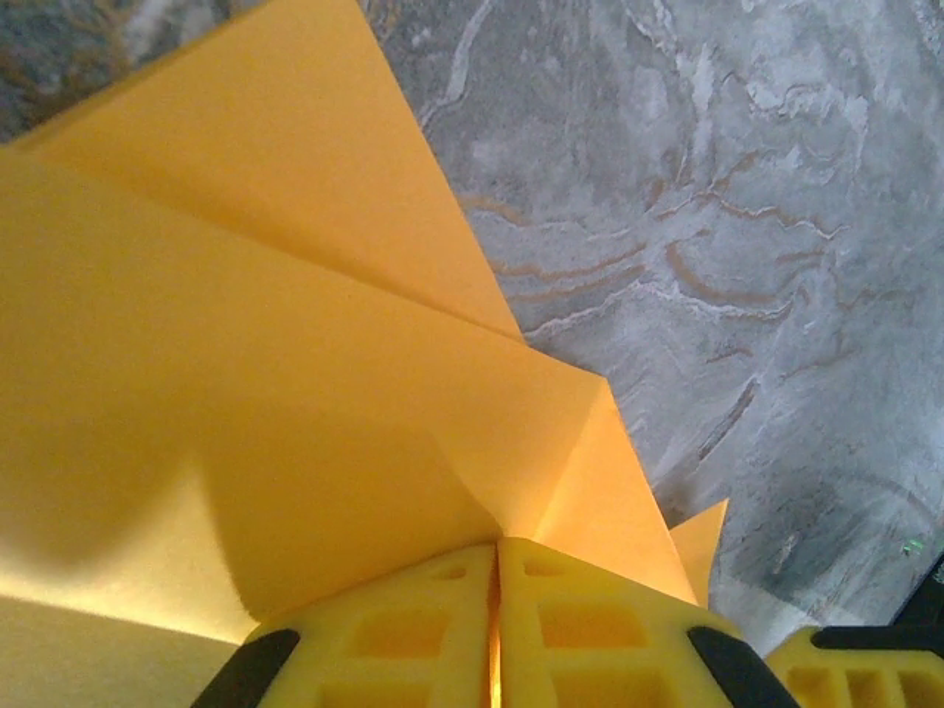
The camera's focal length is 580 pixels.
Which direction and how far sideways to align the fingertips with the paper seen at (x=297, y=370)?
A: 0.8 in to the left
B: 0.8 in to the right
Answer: A
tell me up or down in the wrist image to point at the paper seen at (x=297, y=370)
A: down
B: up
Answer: B
